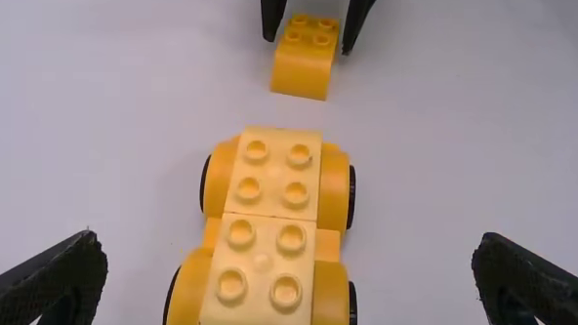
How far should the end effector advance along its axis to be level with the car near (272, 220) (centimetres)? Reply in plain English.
The forward offset of the car near (272, 220) from the gripper's fingertips along the gripper's pointing direction is 2.8 centimetres.
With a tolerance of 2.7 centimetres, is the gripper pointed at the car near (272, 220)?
yep
